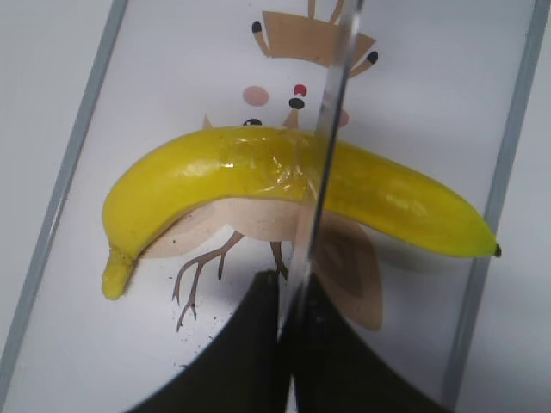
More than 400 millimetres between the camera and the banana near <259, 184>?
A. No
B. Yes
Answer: A. No
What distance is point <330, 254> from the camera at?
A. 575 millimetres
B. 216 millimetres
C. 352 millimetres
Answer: B. 216 millimetres
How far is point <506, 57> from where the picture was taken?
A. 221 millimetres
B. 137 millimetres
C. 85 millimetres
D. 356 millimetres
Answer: A. 221 millimetres
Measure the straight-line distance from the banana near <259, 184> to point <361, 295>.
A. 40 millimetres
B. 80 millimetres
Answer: B. 80 millimetres
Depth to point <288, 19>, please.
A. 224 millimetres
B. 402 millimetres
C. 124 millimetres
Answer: A. 224 millimetres
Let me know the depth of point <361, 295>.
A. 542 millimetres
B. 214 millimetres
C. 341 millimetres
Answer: B. 214 millimetres
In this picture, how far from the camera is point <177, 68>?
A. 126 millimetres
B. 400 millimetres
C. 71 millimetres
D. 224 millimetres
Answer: D. 224 millimetres
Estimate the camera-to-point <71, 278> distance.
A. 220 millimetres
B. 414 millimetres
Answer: A. 220 millimetres
